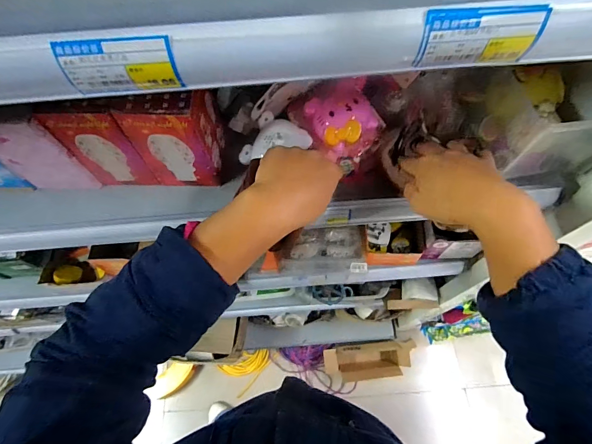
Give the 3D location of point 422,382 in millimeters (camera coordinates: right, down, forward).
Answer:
(513, 656, 1375)

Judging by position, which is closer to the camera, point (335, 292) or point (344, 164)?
point (344, 164)

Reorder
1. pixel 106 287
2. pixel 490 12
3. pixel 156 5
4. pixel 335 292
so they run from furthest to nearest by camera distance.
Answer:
pixel 335 292
pixel 106 287
pixel 156 5
pixel 490 12

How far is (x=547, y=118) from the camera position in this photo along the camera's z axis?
383 mm

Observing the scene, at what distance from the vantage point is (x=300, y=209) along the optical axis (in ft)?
1.05

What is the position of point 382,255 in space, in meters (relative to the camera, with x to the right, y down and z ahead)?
(0.164, 0.064, 0.643)

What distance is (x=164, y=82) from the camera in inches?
8.76

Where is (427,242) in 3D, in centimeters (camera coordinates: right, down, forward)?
(24.7, 3.9, 63.3)

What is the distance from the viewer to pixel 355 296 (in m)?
0.93

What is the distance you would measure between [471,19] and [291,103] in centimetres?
27.9

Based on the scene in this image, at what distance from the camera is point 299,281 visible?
2.317 feet

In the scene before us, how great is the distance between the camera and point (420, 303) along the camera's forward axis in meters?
0.85

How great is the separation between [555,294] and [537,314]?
20 millimetres

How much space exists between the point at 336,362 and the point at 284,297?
55.2cm

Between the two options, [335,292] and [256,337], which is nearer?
[335,292]

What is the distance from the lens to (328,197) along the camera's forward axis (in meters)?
0.35

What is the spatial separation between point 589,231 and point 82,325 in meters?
0.56

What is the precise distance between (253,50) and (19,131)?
299 mm

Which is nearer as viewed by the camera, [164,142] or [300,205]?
[300,205]

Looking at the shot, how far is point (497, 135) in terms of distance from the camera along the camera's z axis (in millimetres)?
435

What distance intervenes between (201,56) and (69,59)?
79 mm

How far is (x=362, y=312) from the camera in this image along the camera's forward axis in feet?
3.48

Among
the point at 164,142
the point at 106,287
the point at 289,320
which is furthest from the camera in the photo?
the point at 289,320
